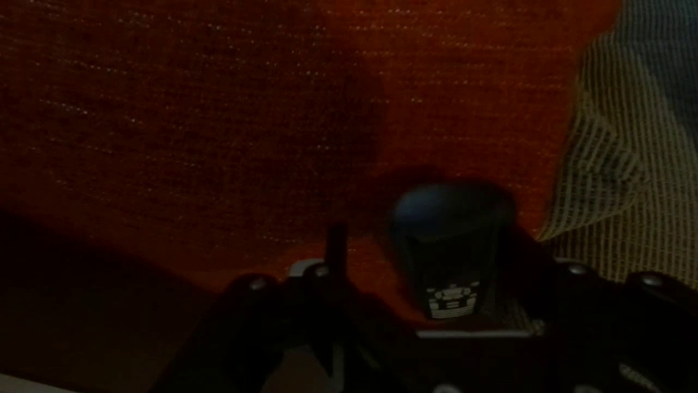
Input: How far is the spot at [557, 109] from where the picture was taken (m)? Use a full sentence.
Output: The camera's distance to the spot at [557, 109] comes out to 0.219 metres.
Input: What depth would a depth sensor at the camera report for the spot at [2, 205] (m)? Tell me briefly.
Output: The spot at [2, 205] is at a depth of 0.295 metres.
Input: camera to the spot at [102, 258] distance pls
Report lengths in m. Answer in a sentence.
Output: Relative to the camera, the spot at [102, 258] sits at a depth of 0.364 metres.
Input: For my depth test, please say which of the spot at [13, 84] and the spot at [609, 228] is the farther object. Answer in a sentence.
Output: As for the spot at [13, 84] and the spot at [609, 228], the farther away is the spot at [609, 228].
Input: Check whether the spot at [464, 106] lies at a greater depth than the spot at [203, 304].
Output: no
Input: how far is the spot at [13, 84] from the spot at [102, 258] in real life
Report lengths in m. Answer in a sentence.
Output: The direct distance between the spot at [102, 258] and the spot at [13, 84] works out to 0.185 metres.
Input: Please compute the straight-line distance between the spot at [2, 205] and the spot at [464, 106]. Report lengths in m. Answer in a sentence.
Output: distance from the spot at [2, 205] to the spot at [464, 106] is roughly 0.332 metres
